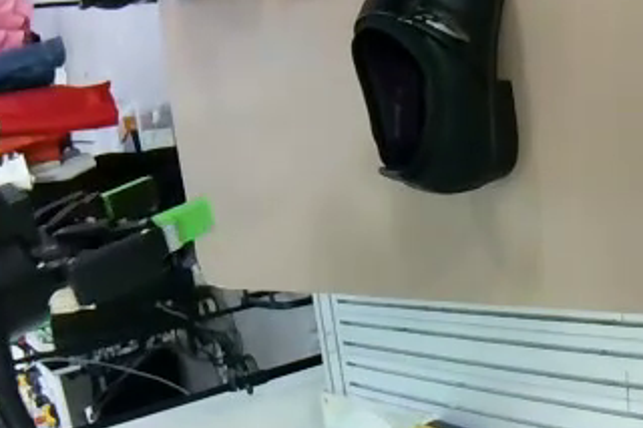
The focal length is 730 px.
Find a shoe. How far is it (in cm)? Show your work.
Location: (426, 31)
Endpoints: (356, 24), (500, 14)
Apparent size = sqrt((500 - 356)^2 + (24 - 14)^2) = 144 px
Physical size ≈ 10.1 cm
Distance from the camera = focal length * physical size / apparent size = 730 * 10.1 / 144 = 51.2 cm
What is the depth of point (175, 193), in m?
2.103
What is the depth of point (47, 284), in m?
0.399
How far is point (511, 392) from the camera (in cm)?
78.5
